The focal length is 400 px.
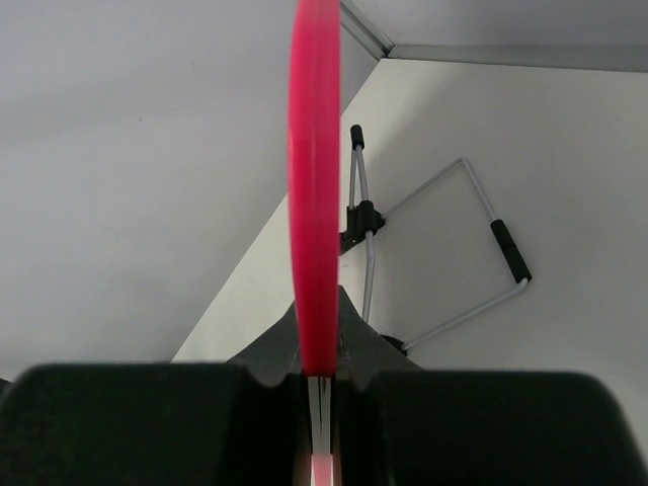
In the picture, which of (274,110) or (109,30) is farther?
(274,110)

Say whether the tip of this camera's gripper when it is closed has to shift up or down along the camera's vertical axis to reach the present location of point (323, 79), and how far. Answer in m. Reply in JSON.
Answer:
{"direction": "up", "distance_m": 0.044}

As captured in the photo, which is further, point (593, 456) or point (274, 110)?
point (274, 110)

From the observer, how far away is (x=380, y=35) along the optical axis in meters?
0.592

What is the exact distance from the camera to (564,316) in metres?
0.235

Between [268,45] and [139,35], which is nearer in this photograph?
[139,35]

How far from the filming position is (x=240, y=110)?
0.621 m

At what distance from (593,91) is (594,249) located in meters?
0.130

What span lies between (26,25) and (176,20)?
17.9 centimetres

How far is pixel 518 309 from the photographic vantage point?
0.851 feet

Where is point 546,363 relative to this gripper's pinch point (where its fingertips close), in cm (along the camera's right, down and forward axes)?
(13.2, 5.1, 8.2)

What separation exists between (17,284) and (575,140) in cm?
76.8

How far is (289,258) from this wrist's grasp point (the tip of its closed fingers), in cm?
39.8

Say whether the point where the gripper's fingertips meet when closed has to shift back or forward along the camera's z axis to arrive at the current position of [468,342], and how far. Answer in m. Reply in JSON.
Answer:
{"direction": "forward", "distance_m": 0.128}

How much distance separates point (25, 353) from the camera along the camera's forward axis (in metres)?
0.685

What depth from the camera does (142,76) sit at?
556mm

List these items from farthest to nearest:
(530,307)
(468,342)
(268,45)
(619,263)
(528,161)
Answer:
1. (268,45)
2. (528,161)
3. (468,342)
4. (530,307)
5. (619,263)

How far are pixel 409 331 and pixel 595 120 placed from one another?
205mm

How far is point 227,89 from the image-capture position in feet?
1.973

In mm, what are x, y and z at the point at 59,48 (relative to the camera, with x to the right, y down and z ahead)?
(-348, -262, 512)

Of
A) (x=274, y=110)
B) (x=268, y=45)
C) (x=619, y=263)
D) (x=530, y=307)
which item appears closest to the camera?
(x=619, y=263)

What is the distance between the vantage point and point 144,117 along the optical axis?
581 millimetres

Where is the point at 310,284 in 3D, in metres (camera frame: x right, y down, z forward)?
(-0.002, 0.006, 0.066)

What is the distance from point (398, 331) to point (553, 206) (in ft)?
0.495

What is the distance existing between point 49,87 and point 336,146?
631 millimetres

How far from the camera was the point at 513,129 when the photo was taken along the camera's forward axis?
0.331 meters

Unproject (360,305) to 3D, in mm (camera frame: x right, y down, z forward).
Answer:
(35, 55, 385)
